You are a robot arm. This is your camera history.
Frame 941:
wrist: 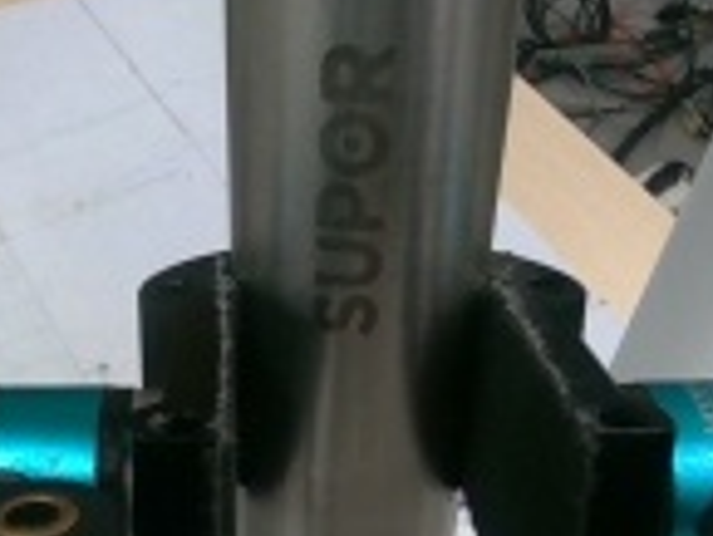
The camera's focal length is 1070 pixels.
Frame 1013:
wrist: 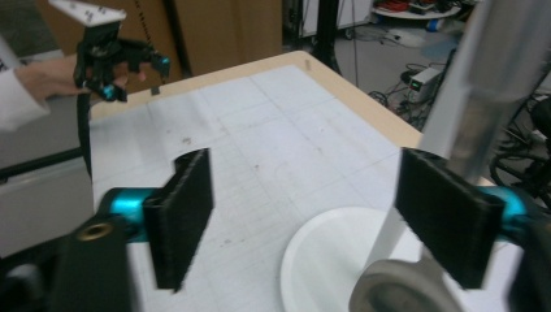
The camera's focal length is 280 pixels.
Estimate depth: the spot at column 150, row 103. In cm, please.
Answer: 64.3 cm
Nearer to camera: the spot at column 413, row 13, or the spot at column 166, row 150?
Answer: The spot at column 166, row 150
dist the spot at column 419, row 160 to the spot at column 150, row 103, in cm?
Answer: 65.6 cm
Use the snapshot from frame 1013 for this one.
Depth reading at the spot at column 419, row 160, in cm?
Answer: 8.9 cm
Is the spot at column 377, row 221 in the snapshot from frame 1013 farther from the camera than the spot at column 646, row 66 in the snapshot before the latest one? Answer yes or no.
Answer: No
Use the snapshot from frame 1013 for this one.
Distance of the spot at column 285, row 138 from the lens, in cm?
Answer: 54.3 cm
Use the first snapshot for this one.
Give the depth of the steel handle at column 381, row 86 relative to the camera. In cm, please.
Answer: 8.2 cm
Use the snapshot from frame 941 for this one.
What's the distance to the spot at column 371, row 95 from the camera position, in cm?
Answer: 8.2 cm
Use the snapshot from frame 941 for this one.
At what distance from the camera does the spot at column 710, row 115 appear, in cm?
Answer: 171.1 cm
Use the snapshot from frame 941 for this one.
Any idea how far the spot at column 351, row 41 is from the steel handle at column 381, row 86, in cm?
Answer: 0.4 cm
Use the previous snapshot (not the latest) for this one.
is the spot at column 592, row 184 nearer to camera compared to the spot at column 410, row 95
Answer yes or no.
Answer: No
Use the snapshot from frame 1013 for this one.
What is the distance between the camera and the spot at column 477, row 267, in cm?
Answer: 6.7 cm
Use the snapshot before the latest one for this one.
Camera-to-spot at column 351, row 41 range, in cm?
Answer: 8.1 cm
